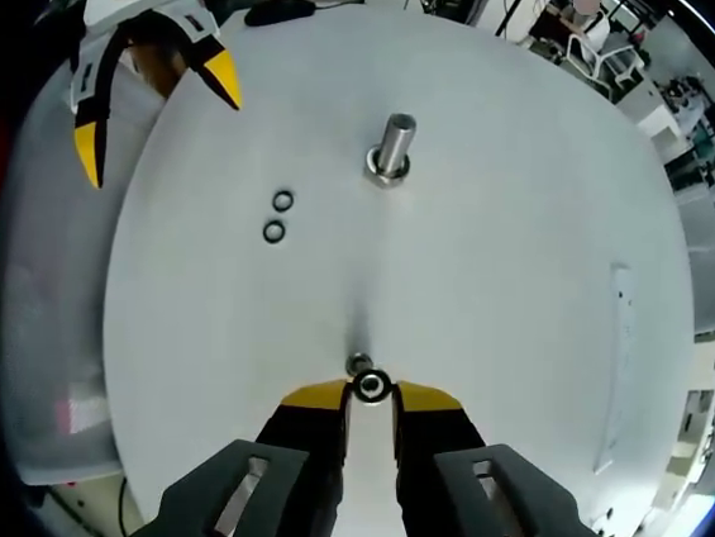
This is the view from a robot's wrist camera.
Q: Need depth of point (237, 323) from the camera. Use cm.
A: 18.2
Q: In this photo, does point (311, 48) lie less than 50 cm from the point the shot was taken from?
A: Yep
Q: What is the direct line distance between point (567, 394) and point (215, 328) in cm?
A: 33.6
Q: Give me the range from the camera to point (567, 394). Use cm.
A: 19.2
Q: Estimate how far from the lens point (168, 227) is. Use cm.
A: 19.2
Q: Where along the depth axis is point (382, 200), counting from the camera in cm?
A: 21.2
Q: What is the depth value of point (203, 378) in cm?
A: 17.0
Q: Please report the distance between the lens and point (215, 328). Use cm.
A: 17.9
